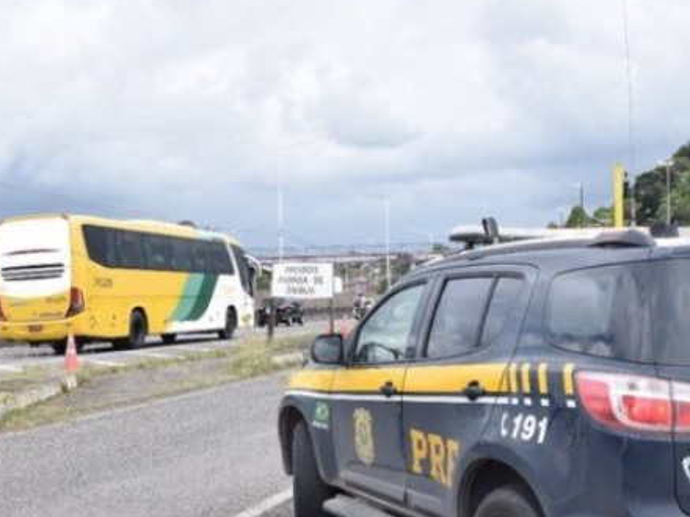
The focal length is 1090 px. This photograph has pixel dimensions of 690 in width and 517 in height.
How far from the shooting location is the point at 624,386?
3.98 m

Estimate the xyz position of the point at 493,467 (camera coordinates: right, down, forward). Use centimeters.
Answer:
(63, 89, 461)

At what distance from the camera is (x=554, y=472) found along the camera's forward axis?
411 centimetres

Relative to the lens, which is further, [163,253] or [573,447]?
[163,253]

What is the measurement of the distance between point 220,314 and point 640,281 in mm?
30293

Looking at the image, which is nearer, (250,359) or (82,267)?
(250,359)

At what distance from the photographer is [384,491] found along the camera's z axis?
18.7ft

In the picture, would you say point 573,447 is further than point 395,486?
No

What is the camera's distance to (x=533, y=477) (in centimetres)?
421

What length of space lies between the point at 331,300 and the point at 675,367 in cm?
2033

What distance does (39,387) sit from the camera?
1588 cm

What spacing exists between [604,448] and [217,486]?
16.6 feet

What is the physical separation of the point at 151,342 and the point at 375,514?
3062 centimetres

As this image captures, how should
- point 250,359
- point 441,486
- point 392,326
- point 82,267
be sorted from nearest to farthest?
point 441,486 → point 392,326 → point 250,359 → point 82,267

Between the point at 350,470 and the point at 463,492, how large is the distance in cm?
147

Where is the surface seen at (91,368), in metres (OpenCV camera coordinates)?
(-4.63, 2.02, 19.68)

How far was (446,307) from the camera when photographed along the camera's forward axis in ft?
17.9

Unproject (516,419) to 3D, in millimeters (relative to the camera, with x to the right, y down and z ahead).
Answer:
(697, 654, 4419)

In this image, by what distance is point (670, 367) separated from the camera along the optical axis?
156 inches

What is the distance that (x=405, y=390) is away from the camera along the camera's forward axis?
5447mm

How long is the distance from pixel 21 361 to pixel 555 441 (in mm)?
20636

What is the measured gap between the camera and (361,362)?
6.15 metres

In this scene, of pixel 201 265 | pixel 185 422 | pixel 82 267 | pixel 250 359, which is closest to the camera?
pixel 185 422
